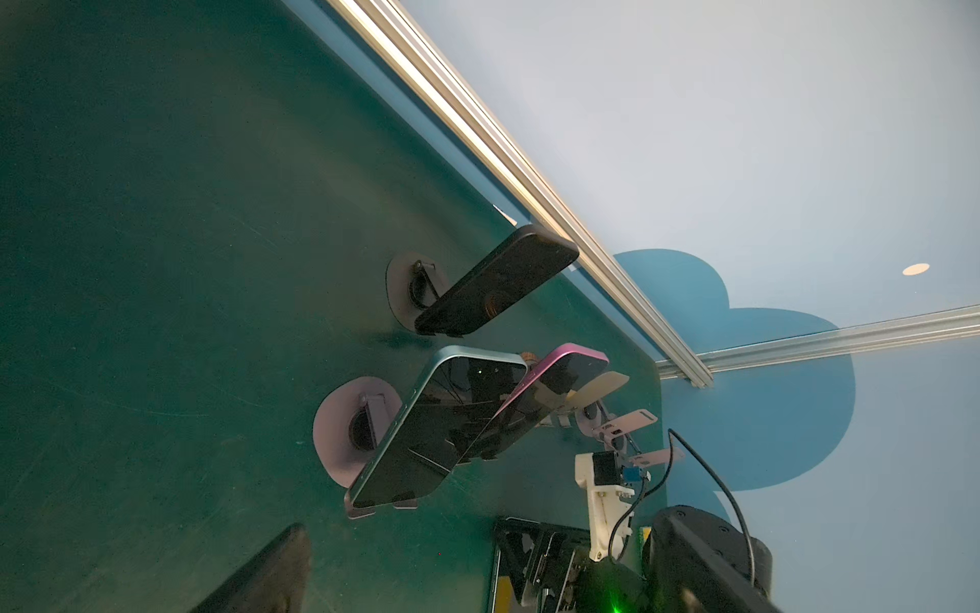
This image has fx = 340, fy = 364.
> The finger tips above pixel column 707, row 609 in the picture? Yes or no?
yes
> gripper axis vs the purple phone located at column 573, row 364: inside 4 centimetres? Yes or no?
no
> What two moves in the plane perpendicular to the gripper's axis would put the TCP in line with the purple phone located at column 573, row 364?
6.8 centimetres to the right / 3.7 centimetres down
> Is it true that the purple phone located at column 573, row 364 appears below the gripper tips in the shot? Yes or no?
no
